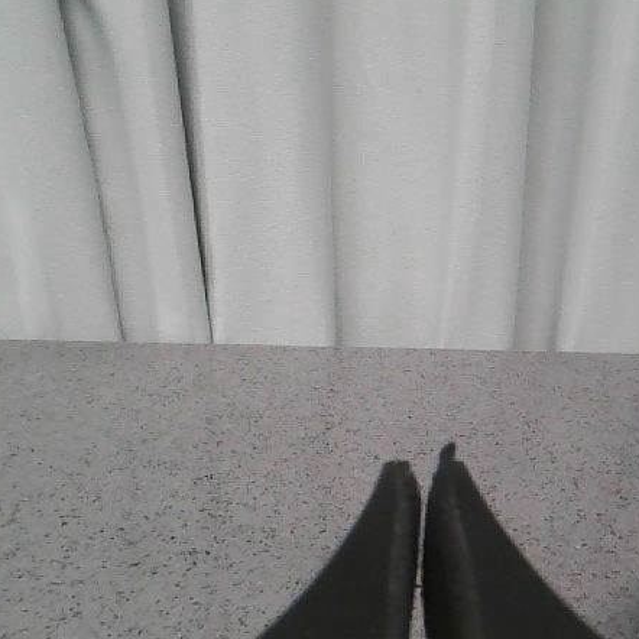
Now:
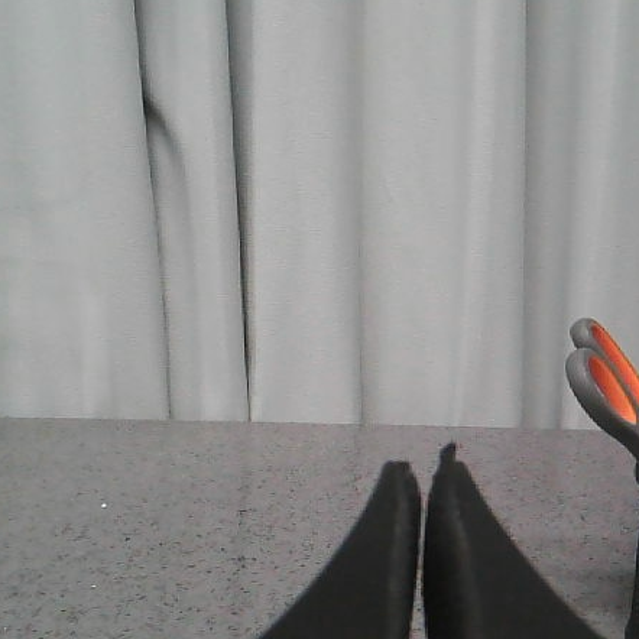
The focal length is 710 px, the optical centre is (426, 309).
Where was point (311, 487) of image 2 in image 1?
[276, 440]
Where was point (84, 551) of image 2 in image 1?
[13, 539]
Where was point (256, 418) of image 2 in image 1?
[218, 339]
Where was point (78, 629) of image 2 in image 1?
out of view
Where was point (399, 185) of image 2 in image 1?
[380, 69]
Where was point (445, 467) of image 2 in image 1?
on the gripper
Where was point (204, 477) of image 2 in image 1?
[156, 426]
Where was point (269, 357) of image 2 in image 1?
[230, 274]
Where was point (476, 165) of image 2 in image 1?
[473, 50]
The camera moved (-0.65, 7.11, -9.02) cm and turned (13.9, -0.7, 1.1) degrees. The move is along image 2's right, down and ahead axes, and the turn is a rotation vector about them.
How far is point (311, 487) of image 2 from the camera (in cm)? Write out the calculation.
Match in image 1: (276, 440)
Lens distortion: small
With the camera's turn undone = (276, 440) rotated by (-13.9, 0.7, -1.1) degrees = (278, 633)
Disparity in y = 633 - 487 = 146 px
Pixels from centre = 633 - 309 = 324 px
Depth = (focal length * move down - pixels from centre * move ahead) / disparity = (710 * 7.11 - 324 * (-9.02)) / 146 = (5048.1 - (-2922.48)) / 146 = 7970.58 / 146 = 54.6 cm
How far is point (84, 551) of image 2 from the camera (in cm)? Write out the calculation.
Match in image 1: (13, 539)
Lens distortion: small
With the camera's turn undone = (13, 539) rotated by (-13.9, 0.7, -1.1) degrees = (-18, 757)
Disparity in y = 757 - 551 = 206 px
Pixels from centre = 757 - 309 = 448 px
Depth = (focal length * move down - pixels from centre * move ahead) / disparity = (710 * 7.11 - 448 * (-9.02)) / 206 = (5048.1 - (-4040.96)) / 206 = 9089.06 / 206 = 44.1 cm
